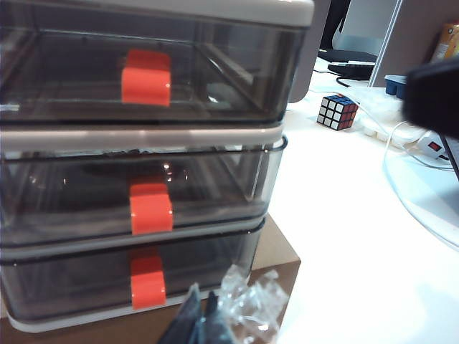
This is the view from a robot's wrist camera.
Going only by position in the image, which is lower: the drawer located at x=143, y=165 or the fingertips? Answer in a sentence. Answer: The fingertips are lower in the image.
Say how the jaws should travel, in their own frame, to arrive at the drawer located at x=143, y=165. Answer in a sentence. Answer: Move the gripper 1.3 in to the left, 0.5 in up and 2.4 in forward.
